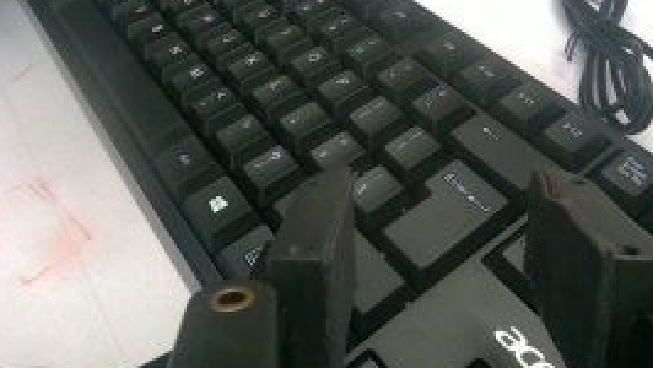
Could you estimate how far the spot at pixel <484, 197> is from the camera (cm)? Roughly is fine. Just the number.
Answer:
15
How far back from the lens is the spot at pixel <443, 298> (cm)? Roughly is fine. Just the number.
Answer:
14
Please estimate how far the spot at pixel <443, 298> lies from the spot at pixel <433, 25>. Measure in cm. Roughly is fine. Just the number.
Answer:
11
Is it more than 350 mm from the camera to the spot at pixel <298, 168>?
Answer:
No.
